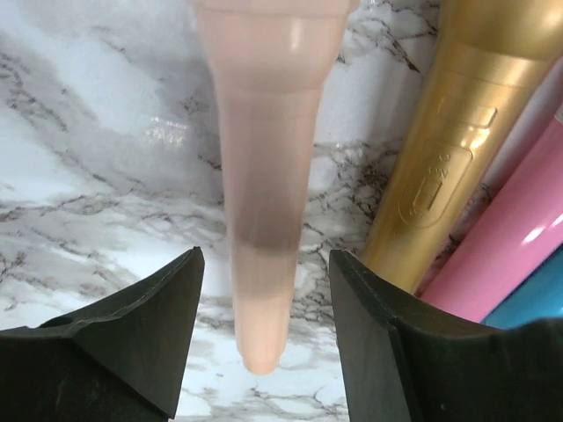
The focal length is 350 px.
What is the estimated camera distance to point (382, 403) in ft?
0.25

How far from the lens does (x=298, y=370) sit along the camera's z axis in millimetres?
262

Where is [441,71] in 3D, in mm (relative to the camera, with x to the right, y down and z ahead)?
(53, -48, 114)

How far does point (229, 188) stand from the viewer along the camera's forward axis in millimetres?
145

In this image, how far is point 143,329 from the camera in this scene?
0.274 feet

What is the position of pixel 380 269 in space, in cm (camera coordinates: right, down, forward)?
(4.6, 2.6, 16.4)

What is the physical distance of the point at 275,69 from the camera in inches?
4.26

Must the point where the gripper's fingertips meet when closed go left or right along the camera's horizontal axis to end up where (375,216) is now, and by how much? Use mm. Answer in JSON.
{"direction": "right", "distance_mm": 50}

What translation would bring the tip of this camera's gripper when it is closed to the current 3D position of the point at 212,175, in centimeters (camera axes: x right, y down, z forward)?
(-2.7, -3.7, 1.1)

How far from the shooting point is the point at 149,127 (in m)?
0.14

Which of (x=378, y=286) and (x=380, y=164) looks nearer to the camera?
(x=378, y=286)

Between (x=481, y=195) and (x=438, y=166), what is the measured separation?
0.07 metres

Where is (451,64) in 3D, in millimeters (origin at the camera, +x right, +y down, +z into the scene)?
(54, -49, 110)

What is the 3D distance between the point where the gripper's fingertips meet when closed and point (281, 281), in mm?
25

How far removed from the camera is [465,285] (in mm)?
175

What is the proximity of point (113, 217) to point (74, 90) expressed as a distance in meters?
0.06

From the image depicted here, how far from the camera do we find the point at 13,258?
0.18 meters

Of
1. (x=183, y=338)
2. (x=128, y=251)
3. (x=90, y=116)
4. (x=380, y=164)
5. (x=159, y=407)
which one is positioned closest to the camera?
(x=159, y=407)

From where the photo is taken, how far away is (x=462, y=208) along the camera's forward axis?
0.14m

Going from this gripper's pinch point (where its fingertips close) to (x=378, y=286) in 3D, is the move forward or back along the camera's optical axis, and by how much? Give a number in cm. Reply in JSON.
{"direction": "back", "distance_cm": 5.0}

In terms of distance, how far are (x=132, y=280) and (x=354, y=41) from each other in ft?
0.55

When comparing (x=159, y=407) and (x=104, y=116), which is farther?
(x=104, y=116)

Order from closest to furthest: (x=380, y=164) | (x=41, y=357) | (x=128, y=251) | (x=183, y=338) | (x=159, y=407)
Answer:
1. (x=41, y=357)
2. (x=159, y=407)
3. (x=183, y=338)
4. (x=380, y=164)
5. (x=128, y=251)

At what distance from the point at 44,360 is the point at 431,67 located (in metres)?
0.13

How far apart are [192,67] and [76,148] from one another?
63 mm

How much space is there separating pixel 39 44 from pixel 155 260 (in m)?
0.11
